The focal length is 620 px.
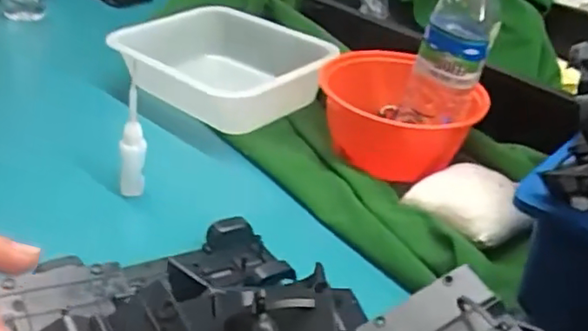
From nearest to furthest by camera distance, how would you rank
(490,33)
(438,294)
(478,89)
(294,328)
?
(294,328) → (438,294) → (490,33) → (478,89)

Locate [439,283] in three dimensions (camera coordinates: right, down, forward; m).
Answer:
(0.079, 0.064, 0.334)

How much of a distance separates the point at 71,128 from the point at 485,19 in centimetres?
52.2

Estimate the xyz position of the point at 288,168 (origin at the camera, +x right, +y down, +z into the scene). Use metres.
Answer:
(-0.005, 0.003, 0.608)

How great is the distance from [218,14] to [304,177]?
0.313 m

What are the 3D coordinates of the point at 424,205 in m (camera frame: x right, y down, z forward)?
(0.116, 0.035, 0.543)

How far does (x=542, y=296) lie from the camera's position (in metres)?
0.388

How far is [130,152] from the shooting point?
532mm

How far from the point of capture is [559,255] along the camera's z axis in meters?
0.375

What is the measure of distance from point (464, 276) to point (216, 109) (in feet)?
1.528

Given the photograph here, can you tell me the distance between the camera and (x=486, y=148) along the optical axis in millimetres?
668

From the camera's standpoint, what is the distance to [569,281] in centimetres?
37.2

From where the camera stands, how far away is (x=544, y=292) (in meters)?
0.386

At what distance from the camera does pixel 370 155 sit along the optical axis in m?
0.671

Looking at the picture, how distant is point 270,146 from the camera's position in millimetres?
652

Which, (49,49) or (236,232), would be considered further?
(49,49)

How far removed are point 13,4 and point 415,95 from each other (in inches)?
23.97

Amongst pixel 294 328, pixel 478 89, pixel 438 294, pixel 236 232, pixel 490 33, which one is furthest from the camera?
pixel 478 89

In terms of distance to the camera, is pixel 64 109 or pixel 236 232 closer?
pixel 236 232

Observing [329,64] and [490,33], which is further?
[329,64]

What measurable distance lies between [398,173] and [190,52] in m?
0.333

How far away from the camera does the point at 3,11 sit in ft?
2.929

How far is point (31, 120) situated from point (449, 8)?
56.3 cm
